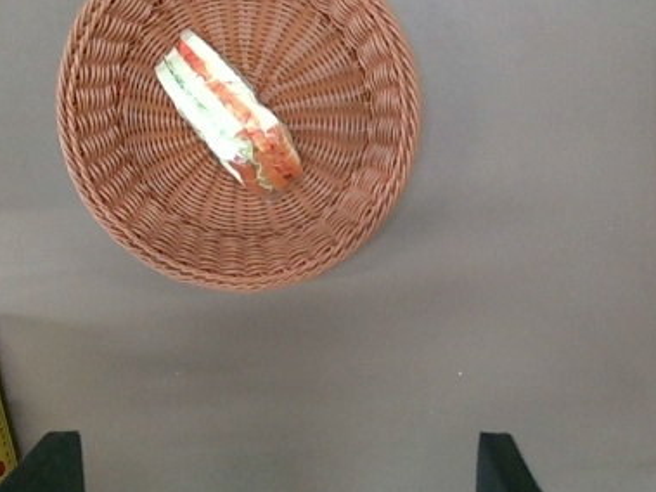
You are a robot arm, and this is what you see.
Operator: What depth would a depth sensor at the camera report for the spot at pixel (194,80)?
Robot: 52.6 cm
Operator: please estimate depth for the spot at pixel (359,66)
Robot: 57.1 cm
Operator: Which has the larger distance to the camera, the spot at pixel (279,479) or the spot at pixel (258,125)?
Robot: The spot at pixel (279,479)
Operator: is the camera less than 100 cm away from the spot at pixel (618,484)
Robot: Yes
